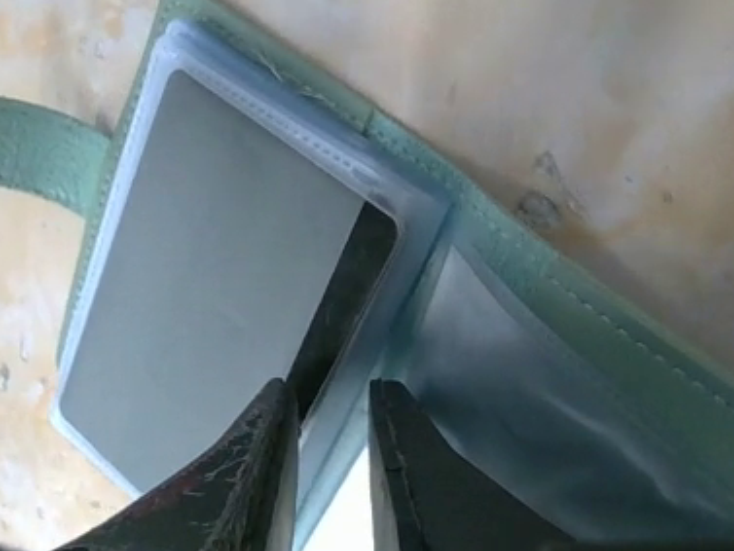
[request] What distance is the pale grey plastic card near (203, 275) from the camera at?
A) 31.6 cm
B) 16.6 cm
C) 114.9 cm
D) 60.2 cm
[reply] B)
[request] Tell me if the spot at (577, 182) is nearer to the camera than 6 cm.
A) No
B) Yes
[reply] A)
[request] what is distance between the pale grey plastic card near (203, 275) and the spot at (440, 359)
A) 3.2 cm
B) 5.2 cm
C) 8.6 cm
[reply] B)
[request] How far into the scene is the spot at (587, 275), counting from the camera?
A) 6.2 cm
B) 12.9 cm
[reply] B)
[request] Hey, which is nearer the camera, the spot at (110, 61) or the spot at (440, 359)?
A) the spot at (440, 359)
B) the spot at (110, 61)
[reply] A)
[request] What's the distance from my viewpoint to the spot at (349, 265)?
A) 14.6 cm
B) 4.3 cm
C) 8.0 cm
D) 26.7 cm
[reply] A)
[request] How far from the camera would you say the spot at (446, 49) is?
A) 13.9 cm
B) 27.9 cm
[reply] A)
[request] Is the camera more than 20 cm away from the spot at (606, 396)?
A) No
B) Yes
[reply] A)
